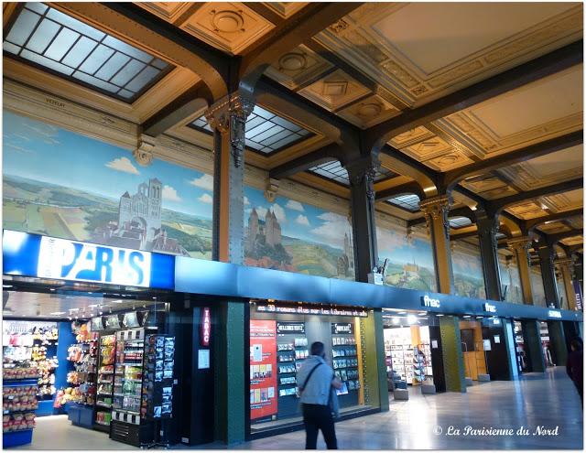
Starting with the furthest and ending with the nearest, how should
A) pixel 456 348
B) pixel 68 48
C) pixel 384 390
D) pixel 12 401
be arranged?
pixel 456 348 → pixel 384 390 → pixel 68 48 → pixel 12 401

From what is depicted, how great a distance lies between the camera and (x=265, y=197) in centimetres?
1466

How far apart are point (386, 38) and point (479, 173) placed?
306 inches

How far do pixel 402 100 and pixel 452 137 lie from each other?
2993 mm

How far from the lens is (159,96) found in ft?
35.4

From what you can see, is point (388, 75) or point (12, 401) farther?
point (388, 75)

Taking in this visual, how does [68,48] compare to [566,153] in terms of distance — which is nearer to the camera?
[68,48]

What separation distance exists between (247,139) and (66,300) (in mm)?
7301

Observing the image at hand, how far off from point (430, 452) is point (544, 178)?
15.0 meters

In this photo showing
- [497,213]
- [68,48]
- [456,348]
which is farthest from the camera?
[497,213]

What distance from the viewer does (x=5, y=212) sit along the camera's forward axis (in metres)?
9.17

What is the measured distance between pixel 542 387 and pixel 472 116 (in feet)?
28.8

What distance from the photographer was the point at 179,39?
8.66m

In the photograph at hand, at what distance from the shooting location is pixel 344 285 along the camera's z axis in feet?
34.0

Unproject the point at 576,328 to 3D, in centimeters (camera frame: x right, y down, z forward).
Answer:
(1598, 578, 2602)

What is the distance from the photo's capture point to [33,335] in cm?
1062

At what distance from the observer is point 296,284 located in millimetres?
9156

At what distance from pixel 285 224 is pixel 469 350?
9771 mm

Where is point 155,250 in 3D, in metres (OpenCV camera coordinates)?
(-3.34, 0.58, 11.20)

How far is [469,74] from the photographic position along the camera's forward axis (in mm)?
10602

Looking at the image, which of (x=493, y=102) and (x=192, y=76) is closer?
(x=192, y=76)

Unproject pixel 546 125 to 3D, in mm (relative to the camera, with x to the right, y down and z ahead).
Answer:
(7255, -2886, 13219)

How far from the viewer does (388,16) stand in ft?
28.4
